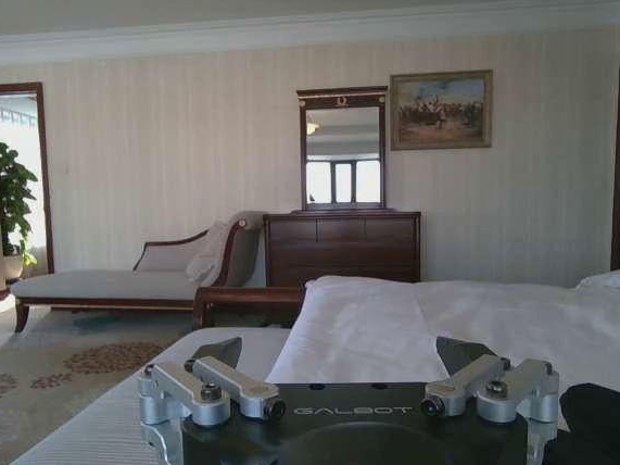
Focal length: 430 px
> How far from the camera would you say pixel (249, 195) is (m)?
Roughly 3.61 metres from the viewpoint.
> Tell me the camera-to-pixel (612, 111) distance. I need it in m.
Maybe 3.23 metres.
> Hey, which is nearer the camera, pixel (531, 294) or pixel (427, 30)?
Pixel (531, 294) sits closer.
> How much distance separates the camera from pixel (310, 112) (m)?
3.47 metres.
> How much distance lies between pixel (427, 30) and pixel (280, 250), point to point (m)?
I'd say 2.06 metres.
